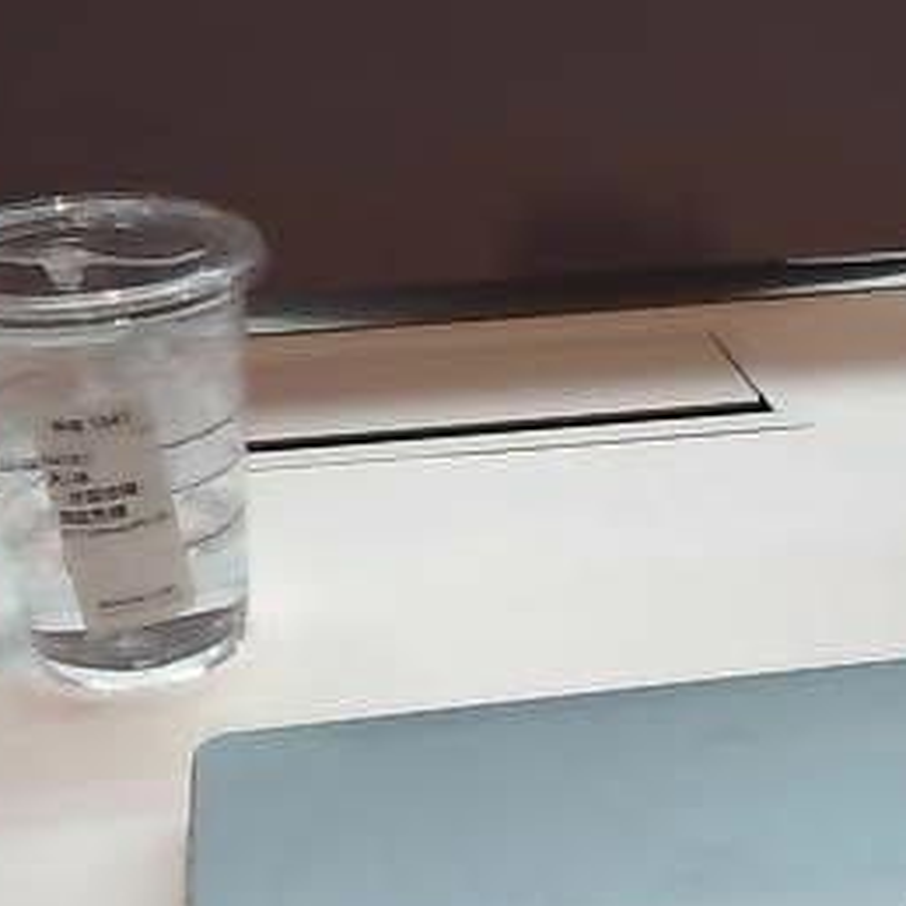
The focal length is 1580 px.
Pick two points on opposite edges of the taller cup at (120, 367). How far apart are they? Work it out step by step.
Physical size ≈ 14.0 cm
Opposite edges: (57, 195), (226, 655)
Apparent size = √((226 - 57)² + (655 - 195)²) = 490 px
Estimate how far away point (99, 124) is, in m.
0.666
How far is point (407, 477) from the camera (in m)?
0.584
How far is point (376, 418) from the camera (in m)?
0.638
